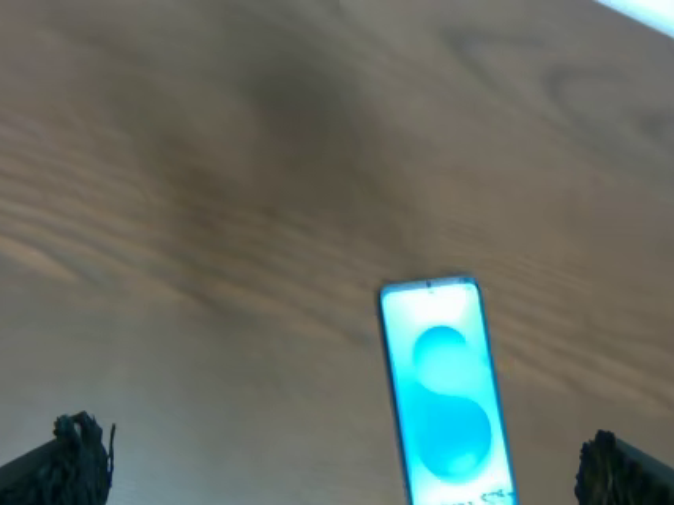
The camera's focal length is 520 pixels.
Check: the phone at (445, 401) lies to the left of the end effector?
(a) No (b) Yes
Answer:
a
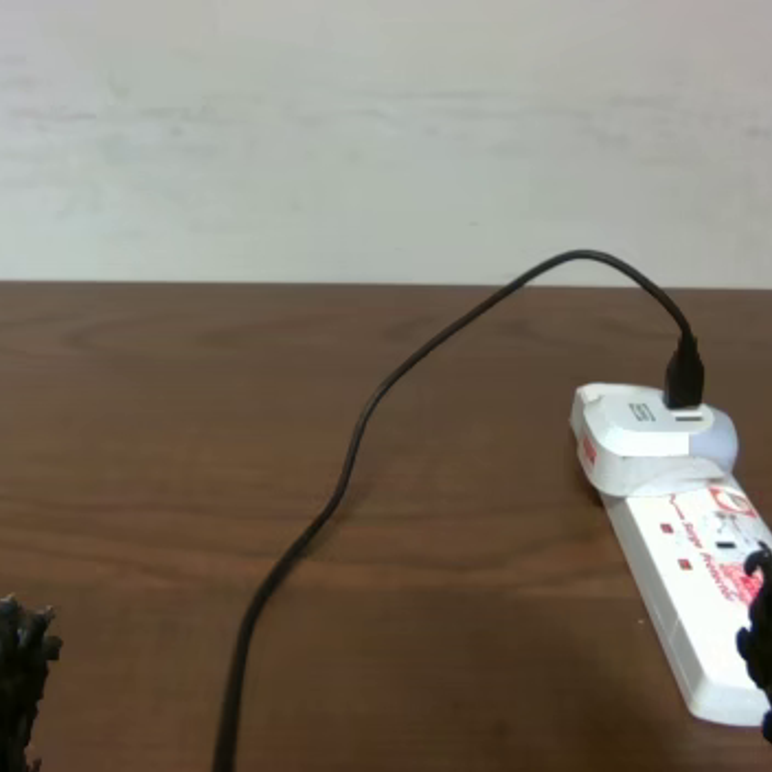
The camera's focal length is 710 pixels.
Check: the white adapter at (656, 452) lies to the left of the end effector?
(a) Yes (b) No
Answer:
b
